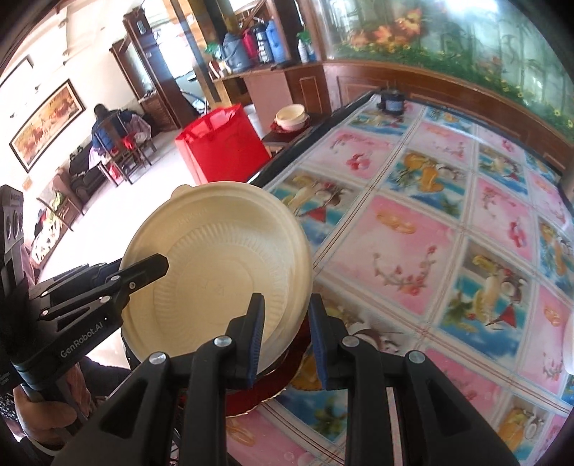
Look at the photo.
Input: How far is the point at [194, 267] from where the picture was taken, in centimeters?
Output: Approximately 17.7 centimeters.
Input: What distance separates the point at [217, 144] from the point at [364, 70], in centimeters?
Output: Approximately 100.5 centimeters.
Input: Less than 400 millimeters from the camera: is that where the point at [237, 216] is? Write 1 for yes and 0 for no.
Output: 1
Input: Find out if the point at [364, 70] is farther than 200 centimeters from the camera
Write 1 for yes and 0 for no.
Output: 0
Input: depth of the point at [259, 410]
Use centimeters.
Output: Approximately 16.8 centimeters.
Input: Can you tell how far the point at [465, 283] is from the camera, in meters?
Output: Approximately 0.184 meters.
